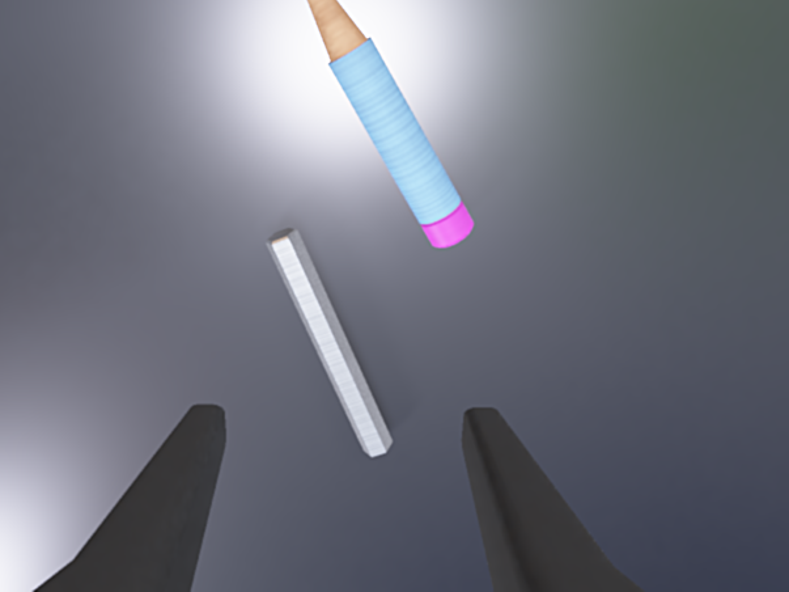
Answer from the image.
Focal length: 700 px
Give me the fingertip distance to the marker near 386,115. 7.9 centimetres.
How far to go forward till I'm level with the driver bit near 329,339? 6.5 centimetres.
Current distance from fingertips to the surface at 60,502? 14.8 centimetres.
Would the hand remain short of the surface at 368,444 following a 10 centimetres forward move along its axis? No.
